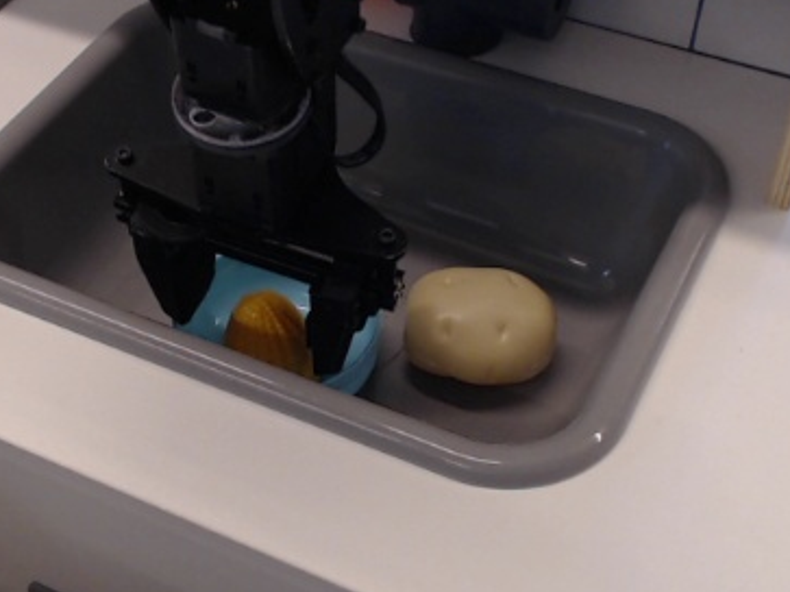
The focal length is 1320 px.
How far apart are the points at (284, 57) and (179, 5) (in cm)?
3.2
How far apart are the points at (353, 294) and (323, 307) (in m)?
0.014
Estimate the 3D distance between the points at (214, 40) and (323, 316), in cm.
10.7
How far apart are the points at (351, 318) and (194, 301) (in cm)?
7.6
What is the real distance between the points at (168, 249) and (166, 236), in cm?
0.5
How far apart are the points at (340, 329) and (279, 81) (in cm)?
9.4
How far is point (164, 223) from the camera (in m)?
0.439
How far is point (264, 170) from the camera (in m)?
0.389
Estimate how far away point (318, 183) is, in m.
0.423
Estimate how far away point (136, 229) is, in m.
0.437
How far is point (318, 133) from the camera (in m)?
0.415
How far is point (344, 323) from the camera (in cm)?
42.5
